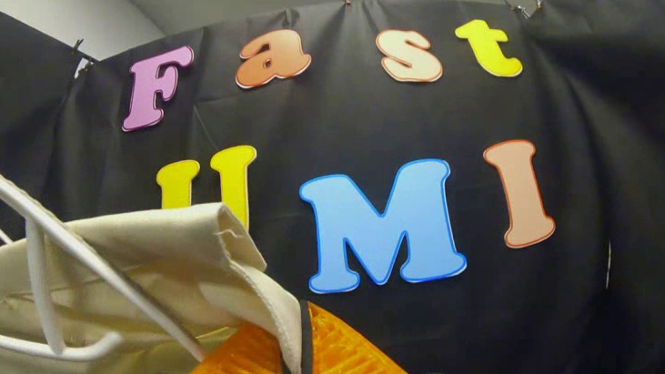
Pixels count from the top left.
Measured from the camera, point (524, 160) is 59.6 cm away.
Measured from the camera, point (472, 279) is 52.9 cm away.
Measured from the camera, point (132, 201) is 59.7 cm away.
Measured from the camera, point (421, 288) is 52.8 cm away.
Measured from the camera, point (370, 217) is 58.0 cm away.
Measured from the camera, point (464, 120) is 64.0 cm away.
